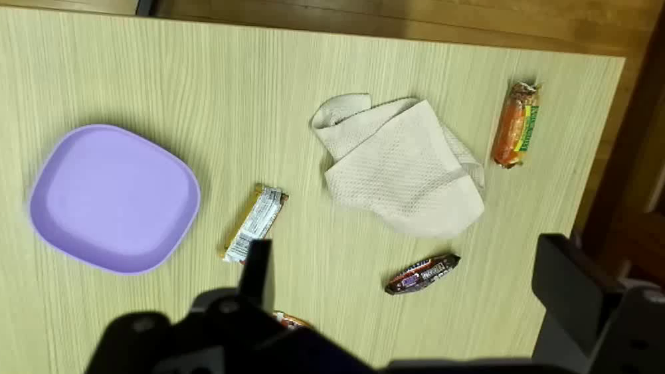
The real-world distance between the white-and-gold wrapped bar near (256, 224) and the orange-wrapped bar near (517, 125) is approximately 388 mm.
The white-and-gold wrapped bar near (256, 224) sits 651 mm from the camera.
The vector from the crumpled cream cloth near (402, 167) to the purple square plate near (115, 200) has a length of 385 mm.
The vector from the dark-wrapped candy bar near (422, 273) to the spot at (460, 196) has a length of 145 mm.
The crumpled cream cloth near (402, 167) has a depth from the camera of 681 mm.
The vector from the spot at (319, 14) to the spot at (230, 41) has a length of 756 mm.
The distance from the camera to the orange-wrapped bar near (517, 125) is 692 mm.
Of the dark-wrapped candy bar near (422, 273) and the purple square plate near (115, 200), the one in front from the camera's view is the purple square plate.
